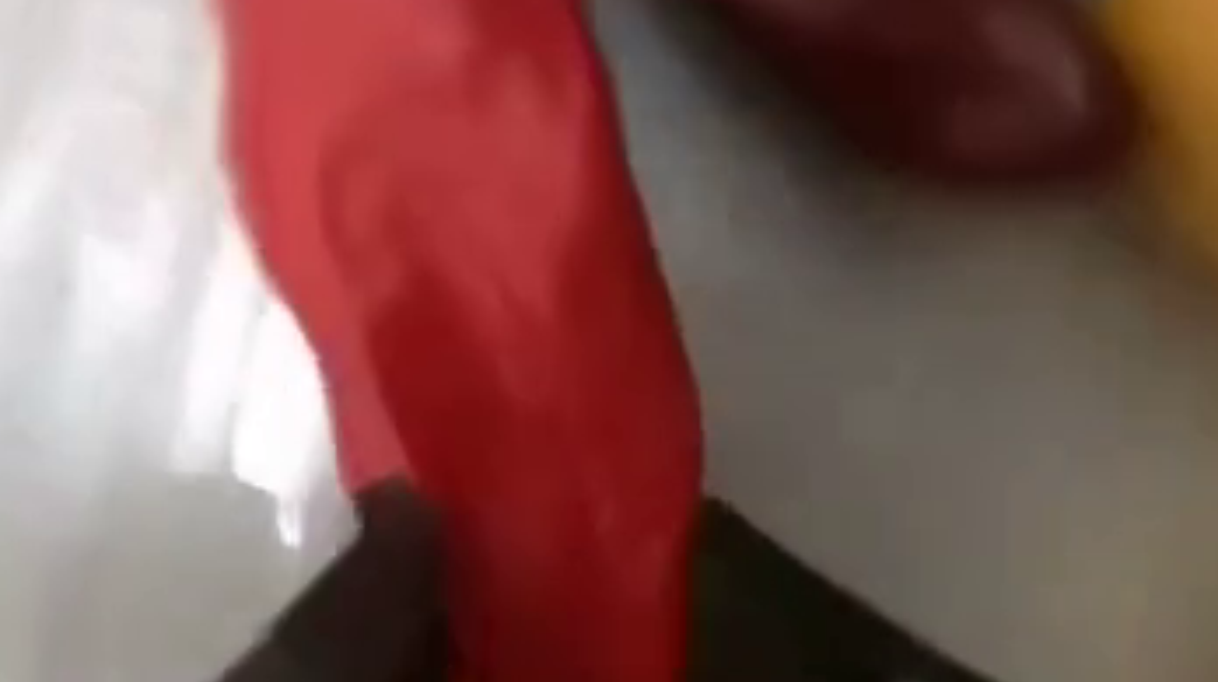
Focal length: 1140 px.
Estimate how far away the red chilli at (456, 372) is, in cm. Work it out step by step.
Physical size ~ 3.2 cm
Opposite edges: (331, 407), (675, 312)
Apparent size = sqrt((675 - 331)**2 + (407 - 312)**2) = 357 px
Distance = focal length * physical size / apparent size = 1140 * 3.2 / 357 = 10.2 cm
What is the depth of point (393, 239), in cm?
9.8
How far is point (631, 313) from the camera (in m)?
0.096
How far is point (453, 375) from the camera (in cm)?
9.7
